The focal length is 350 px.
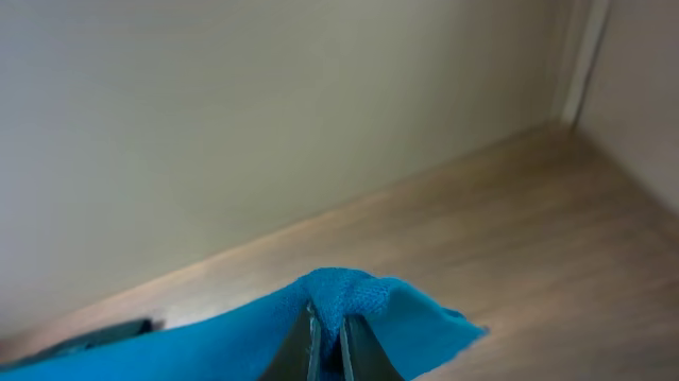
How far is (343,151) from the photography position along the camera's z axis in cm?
70.6

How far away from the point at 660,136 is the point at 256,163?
708 millimetres

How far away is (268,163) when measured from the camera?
68.2 centimetres

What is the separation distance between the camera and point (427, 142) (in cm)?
74.6

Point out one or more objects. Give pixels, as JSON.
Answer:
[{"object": "shirt", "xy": [344, 291]}]

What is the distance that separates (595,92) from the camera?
67.6 cm

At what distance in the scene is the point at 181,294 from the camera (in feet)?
2.69

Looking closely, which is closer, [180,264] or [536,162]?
[536,162]

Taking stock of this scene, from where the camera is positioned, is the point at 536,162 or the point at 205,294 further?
the point at 205,294

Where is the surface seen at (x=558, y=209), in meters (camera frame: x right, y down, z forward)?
(0.412, 0.036, 0.648)

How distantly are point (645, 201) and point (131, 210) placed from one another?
961 mm

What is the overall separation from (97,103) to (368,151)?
0.48 metres

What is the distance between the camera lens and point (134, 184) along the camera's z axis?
638mm

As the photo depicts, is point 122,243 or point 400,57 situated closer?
point 400,57

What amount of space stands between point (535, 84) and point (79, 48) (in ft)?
2.55

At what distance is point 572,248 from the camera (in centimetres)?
59.7

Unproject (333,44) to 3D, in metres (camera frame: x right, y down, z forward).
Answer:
(-0.010, -0.225, 0.527)

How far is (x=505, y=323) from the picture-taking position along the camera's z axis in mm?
561
